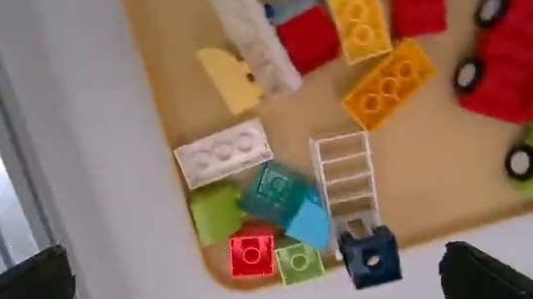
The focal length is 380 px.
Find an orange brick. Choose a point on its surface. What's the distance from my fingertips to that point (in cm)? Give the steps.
Where the fingertips would meet: pixel (258, 265), depth ≈ 9.5 cm
Orange brick: pixel (391, 83), depth ≈ 26.7 cm
Ahead = object depth - fingertip depth = 26.7 - 9.5 = 17.2 cm
Right of the fingertips ≈ 9.3 cm
Down from the fingertips ≈ -6.4 cm
Distance = √(ahead² + right² + down²) = √(17.2² + 9.3² + (-6.4)²) = 20.6 cm
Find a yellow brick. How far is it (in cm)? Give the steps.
Position in the image: (358, 23)
Edge pixels: (337, 30), (384, 14)
Size in the image = √((384 - 337)² + (30 - 14)²) = 50 px
True size ≈ 3.3 cm
Distance = focal length × true size / size in the image = 380 × 3.3 / 50 = 25.1 cm
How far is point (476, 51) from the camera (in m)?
0.287
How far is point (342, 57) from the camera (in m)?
0.280
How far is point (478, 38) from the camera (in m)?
0.284
